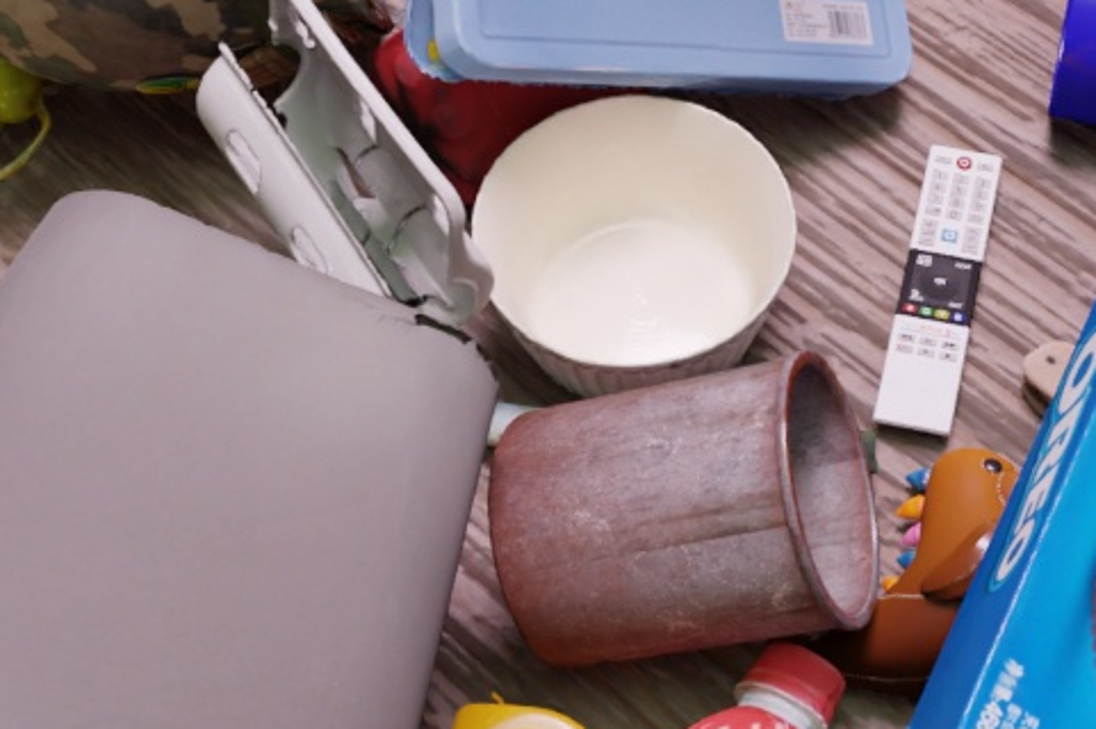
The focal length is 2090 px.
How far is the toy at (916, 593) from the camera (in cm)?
71.4
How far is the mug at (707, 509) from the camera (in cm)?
69.5
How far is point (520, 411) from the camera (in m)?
0.74
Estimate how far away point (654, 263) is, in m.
0.73
